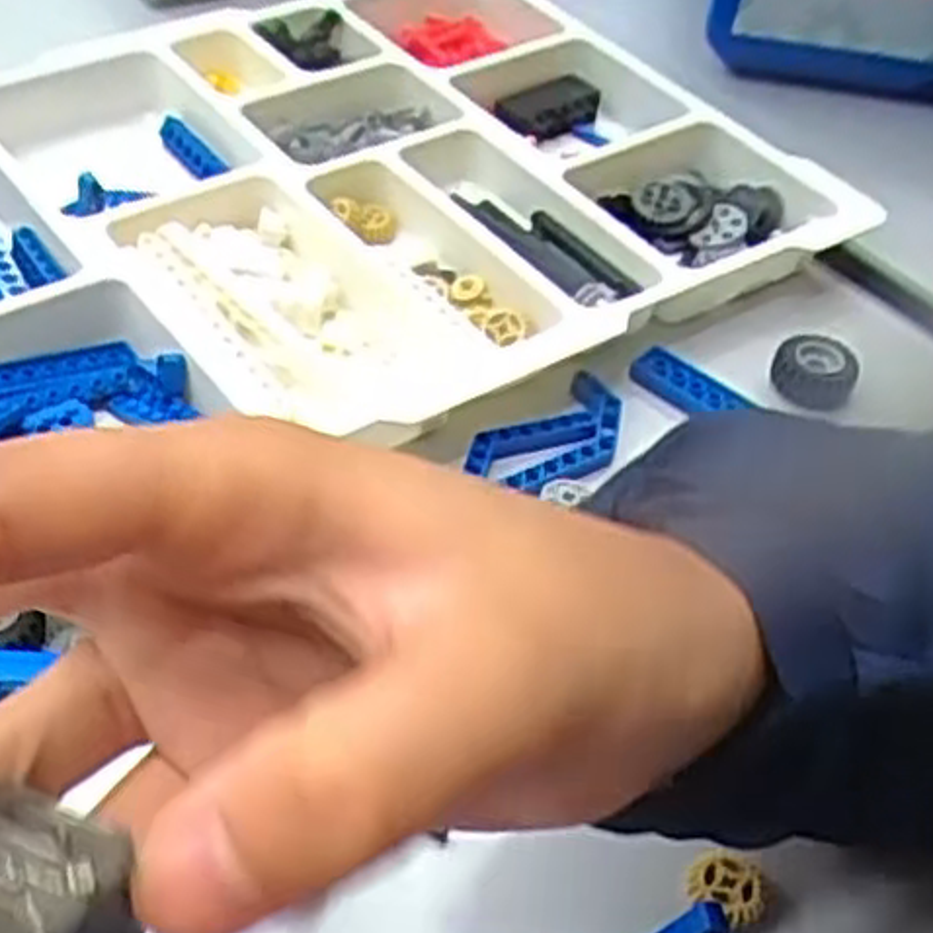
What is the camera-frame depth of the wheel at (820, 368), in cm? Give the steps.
Opposite edges: (769, 372), (859, 372)
True size across the view ≈ 3.4 cm
Size in pixels = 859 − 769 = 90 px
Focal length ≈ 1250 px
Depth = focal length × true size ÷ size in pixels = 1250 × 3.4 ÷ 90 = 47.2 cm
